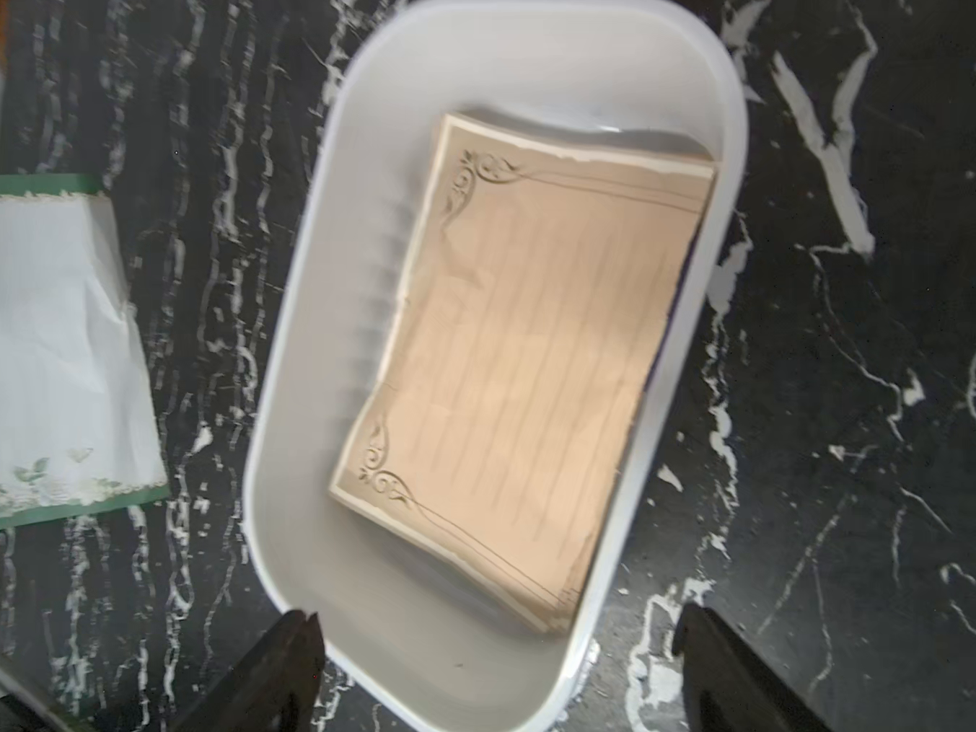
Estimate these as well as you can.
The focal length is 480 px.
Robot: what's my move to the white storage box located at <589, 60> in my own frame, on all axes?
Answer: right: 3.4 centimeters, then up: 10.0 centimeters, then forward: 15.8 centimeters
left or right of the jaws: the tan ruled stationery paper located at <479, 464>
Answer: left
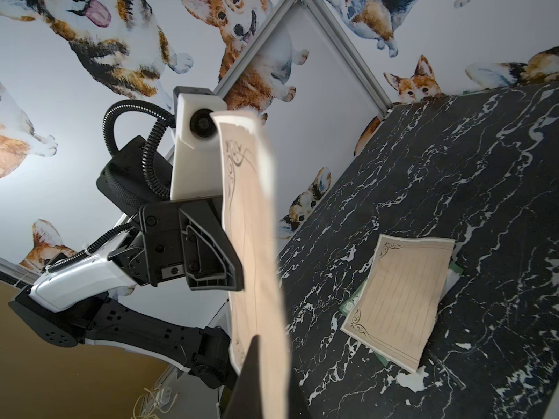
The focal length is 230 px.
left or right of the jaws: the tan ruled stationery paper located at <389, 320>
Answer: right
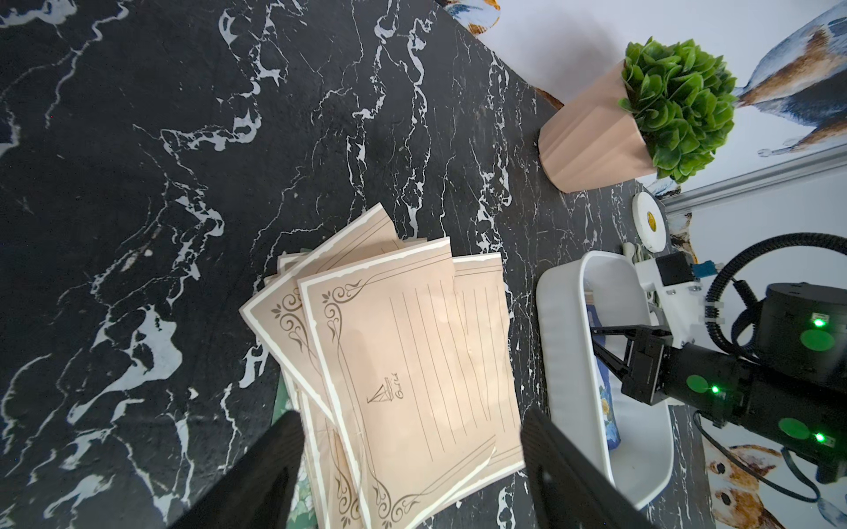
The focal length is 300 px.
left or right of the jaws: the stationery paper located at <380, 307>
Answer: left
